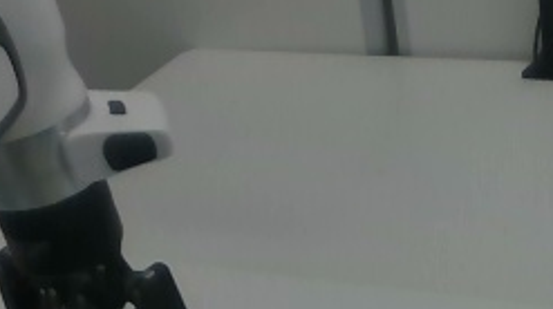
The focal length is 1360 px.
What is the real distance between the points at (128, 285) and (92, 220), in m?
0.051
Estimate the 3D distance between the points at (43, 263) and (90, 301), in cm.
4.5
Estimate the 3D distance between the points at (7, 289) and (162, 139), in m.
0.185
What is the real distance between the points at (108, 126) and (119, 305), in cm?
13.5
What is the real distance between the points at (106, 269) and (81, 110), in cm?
10.8
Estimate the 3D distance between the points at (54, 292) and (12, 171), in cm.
11.4
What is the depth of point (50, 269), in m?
0.876
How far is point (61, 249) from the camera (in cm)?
86.8
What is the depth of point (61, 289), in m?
0.920
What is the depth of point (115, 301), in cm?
90.5
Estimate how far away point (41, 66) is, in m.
0.804
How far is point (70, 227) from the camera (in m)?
0.861
